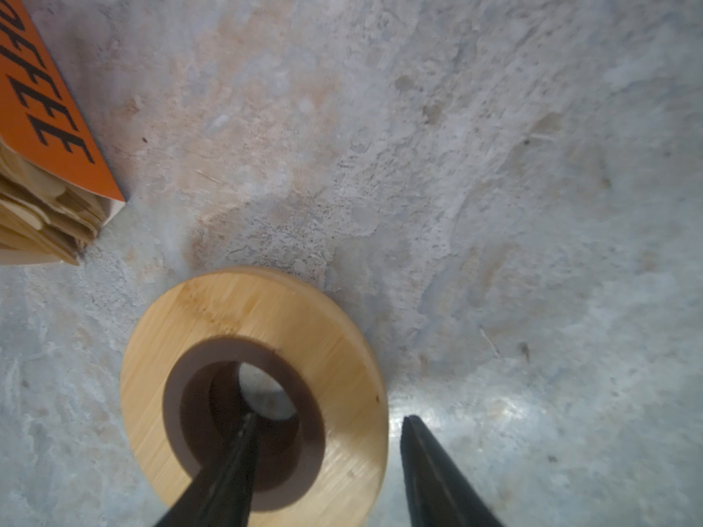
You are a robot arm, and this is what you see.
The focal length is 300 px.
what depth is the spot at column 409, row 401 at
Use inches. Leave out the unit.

4.6

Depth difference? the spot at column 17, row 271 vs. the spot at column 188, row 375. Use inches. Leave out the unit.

1.6

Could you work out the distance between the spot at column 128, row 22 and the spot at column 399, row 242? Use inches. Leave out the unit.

5.3

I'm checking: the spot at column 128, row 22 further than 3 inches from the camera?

yes

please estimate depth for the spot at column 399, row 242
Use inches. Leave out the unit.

4.3

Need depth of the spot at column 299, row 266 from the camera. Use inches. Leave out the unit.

4.6

